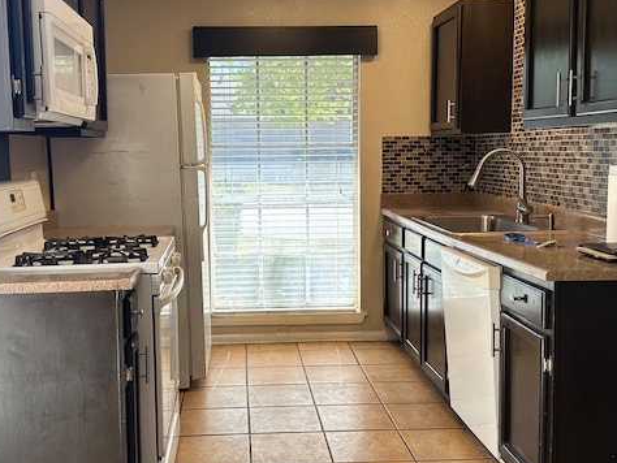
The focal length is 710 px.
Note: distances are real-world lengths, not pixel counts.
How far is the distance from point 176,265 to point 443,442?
4.48 ft

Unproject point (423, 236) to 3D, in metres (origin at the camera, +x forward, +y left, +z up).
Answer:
(3.61, -0.58, -0.02)

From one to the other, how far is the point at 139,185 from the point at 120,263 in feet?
4.02

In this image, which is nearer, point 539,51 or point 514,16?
point 539,51

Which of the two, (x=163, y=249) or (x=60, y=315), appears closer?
(x=60, y=315)

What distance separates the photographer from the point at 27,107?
2.09 m

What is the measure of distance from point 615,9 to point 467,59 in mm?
1561

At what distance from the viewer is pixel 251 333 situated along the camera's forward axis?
15.1 feet

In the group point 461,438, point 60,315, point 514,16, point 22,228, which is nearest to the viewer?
point 60,315

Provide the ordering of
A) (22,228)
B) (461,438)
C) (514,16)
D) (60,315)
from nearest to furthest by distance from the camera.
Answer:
(60,315)
(22,228)
(461,438)
(514,16)

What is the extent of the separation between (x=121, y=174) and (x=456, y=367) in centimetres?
183

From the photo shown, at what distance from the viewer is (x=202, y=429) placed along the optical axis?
320cm

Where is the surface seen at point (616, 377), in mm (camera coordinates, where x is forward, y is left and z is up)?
(2255, -948, -451)

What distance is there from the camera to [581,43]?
2638mm

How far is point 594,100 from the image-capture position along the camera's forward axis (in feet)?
8.45

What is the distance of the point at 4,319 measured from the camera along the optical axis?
210 cm

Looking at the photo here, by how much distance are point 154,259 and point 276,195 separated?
2.15 metres

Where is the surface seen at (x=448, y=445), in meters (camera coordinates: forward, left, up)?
(3.06, -0.59, -0.90)

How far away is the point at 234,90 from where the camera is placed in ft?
14.5

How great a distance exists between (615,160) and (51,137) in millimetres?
2535

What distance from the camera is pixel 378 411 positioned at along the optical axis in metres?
3.43

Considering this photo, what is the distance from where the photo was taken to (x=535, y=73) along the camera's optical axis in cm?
299

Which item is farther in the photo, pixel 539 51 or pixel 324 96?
pixel 324 96
